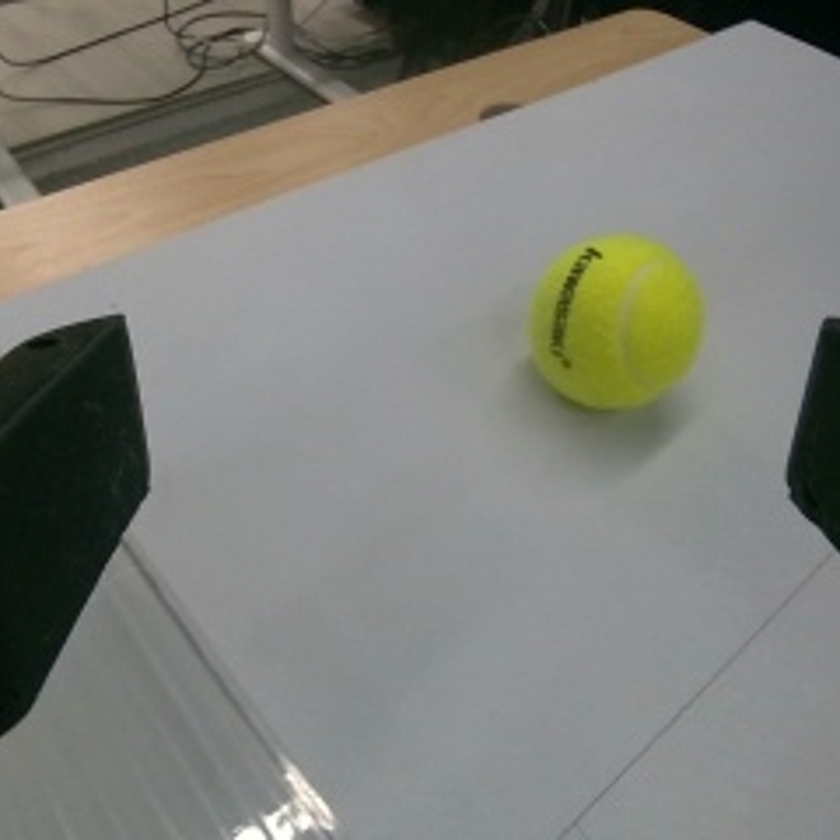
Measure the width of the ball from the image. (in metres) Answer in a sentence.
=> For the ball, the width is 0.061 m.
